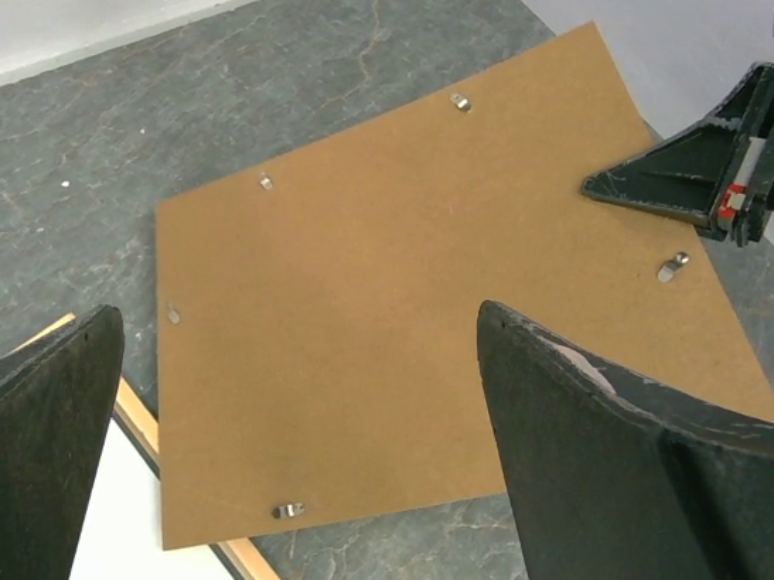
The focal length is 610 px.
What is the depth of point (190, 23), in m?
0.733
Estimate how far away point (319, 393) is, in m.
0.444
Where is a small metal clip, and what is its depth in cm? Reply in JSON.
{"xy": [677, 262], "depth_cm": 36.9}
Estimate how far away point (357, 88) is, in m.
0.713
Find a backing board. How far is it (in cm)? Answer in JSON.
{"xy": [338, 253], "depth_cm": 48.1}
